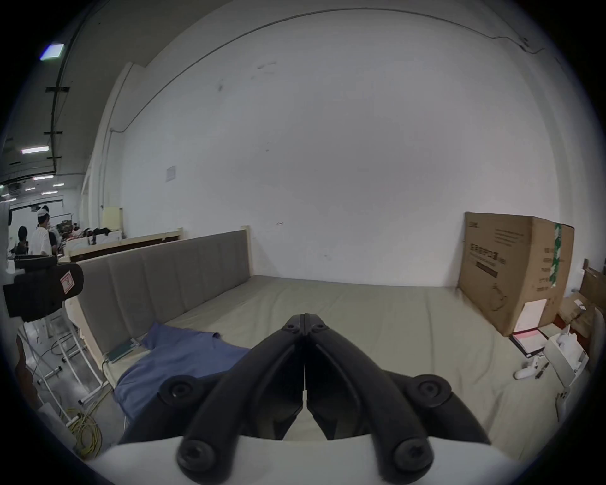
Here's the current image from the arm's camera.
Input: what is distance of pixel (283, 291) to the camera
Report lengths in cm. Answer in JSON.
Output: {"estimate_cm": 101.7}
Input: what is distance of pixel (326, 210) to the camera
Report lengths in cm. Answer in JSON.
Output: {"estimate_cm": 111.4}
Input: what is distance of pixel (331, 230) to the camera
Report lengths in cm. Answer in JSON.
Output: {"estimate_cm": 112.3}
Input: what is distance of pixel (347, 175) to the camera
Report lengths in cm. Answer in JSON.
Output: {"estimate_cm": 103.5}
